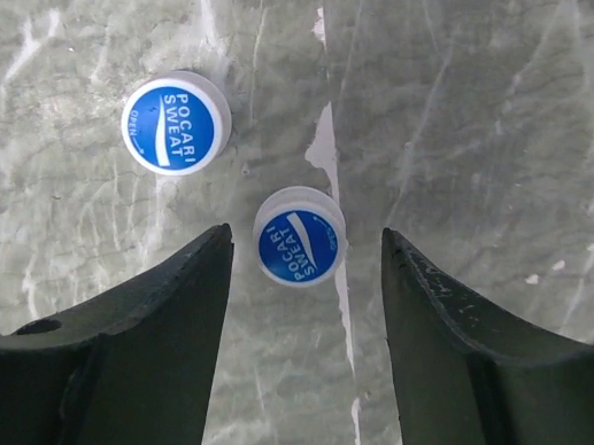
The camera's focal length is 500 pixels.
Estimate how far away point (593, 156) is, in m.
0.169
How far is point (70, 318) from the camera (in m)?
0.080
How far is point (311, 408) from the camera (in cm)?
19.2
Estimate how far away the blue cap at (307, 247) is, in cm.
15.8
